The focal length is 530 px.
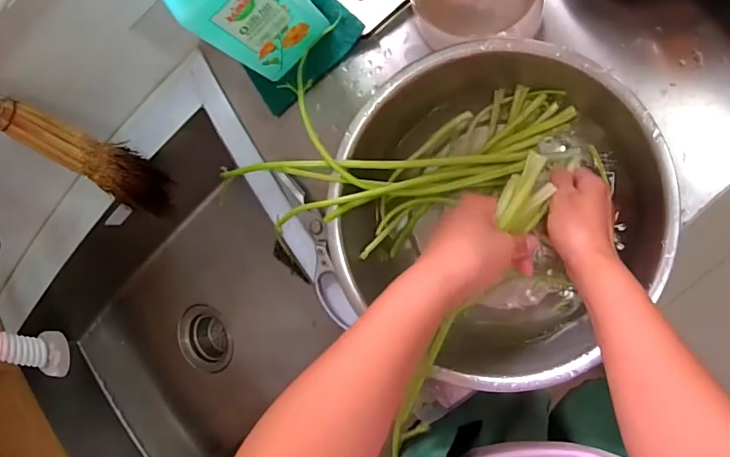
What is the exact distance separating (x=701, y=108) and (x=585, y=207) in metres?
0.196

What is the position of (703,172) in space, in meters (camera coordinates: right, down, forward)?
(0.334, -0.052, 0.444)

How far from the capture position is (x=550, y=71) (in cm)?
46.0

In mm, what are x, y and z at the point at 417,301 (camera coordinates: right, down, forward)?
(33, 48, 343)

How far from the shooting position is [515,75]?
473 millimetres

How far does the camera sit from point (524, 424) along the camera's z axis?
58.7 cm

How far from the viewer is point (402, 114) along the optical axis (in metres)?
0.536

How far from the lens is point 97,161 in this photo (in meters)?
0.545

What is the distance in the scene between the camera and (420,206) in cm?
50.4

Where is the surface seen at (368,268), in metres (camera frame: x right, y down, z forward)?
(0.002, 0.036, 0.485)

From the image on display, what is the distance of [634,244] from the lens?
0.427 m

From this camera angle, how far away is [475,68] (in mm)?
498

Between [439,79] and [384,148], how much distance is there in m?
0.090

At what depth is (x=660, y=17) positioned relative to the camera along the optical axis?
0.463 metres

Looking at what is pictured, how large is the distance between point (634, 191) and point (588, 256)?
0.333 ft
